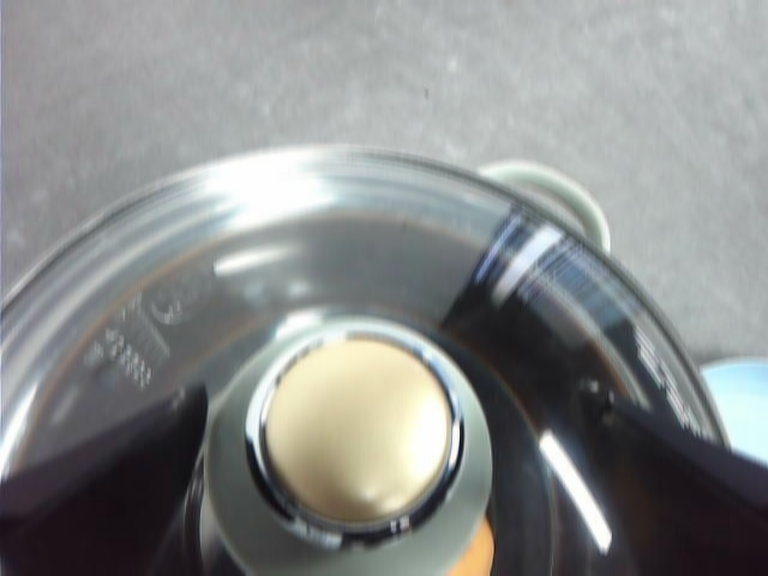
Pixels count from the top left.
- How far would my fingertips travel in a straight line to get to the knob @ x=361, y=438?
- 20 mm
